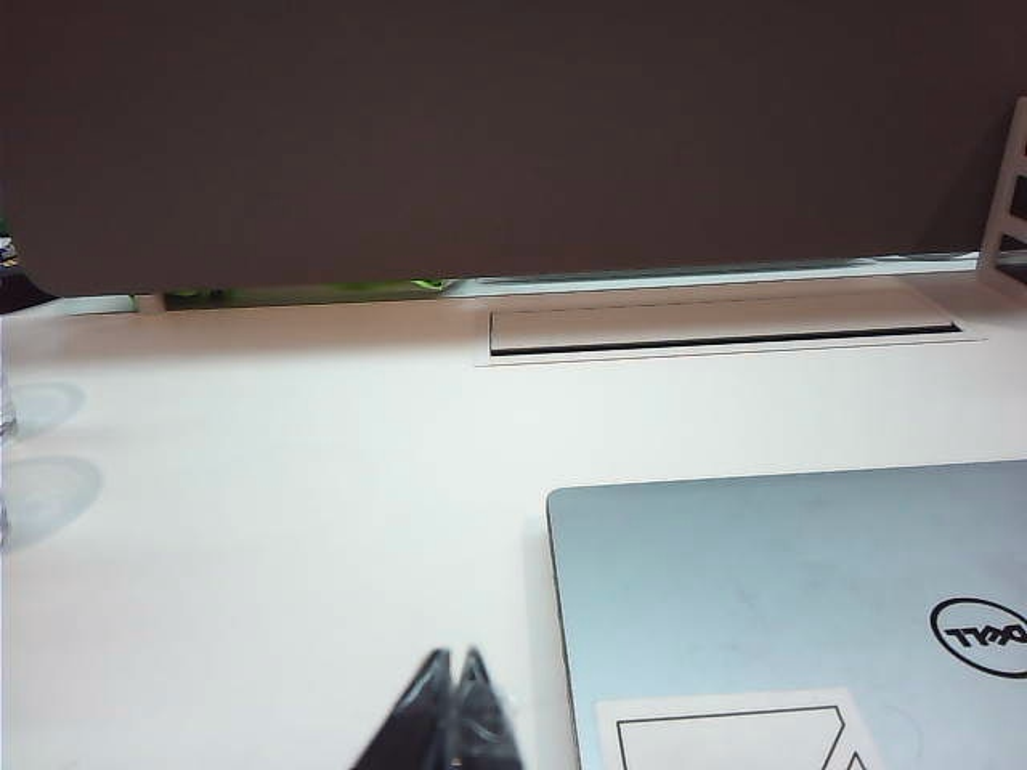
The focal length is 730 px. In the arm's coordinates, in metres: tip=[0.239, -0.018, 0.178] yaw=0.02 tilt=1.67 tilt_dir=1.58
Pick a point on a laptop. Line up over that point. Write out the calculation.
Laptop: pixel (803, 592)
Spot straight below the gripper: below the image
Error right in the image ≈ 0.114 m
Error up in the image ≈ 0.172 m
Image right, in the arm's axes = (cos(yaw), sin(yaw)) = (cos(0.02), sin(0.02)) = (1.000, 0.020)
Image up, in the arm's axes = (-sin(yaw), cos(yaw)) = (-0.020, 1.000)
Move = error right × image right + error up × image up = 0.114 × (1.000, 0.020) + 0.172 × (-0.020, 1.000) = (0.111, 0.174) m
Target = tip + move = (0.239, -0.018) + (0.111, 0.174) = (0.350, 0.156) m
Length of the move = √(0.111² + 0.174²) = 0.206 m
Lined up before the move (within 0.02 m)? 0.206 ≥ 0.02, so no
